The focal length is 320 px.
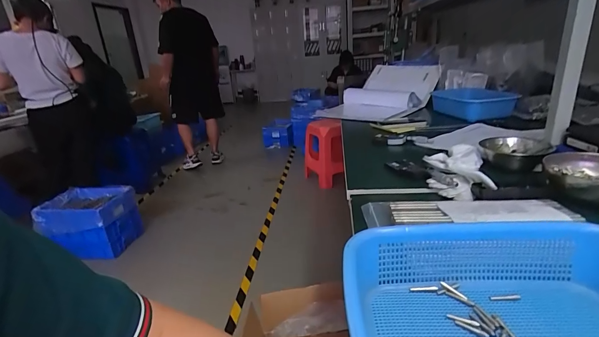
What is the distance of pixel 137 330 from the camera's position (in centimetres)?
23.2

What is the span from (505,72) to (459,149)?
0.746 meters

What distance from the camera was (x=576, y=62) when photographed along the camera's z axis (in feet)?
1.962

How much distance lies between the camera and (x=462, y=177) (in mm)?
607

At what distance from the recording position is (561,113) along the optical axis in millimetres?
636

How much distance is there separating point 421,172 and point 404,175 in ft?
0.111

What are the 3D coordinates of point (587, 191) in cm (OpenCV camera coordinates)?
(43.1, 3.4, 48.2)

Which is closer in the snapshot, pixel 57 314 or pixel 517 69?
pixel 57 314

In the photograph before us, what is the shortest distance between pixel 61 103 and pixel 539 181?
2.163 metres

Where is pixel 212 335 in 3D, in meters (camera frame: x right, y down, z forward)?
(-0.069, 0.134, 0.257)

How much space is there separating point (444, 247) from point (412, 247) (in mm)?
35

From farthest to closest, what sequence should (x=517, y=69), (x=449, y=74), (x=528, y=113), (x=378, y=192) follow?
(x=449, y=74) > (x=517, y=69) > (x=528, y=113) > (x=378, y=192)

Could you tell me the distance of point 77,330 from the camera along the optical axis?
200 millimetres

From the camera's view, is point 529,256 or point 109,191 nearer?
point 529,256

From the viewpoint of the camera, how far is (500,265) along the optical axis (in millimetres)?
360

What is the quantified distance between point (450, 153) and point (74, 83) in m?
2.008

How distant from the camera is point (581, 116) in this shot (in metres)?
0.855

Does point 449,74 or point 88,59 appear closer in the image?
point 449,74

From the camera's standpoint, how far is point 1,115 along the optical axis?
80.81 inches

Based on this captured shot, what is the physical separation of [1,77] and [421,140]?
6.651 ft

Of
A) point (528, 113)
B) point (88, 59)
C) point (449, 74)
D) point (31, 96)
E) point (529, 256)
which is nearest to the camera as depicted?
point (529, 256)

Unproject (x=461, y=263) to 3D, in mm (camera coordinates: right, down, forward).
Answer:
(184, 107, 365)

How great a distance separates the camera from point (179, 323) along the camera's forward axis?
0.267 metres
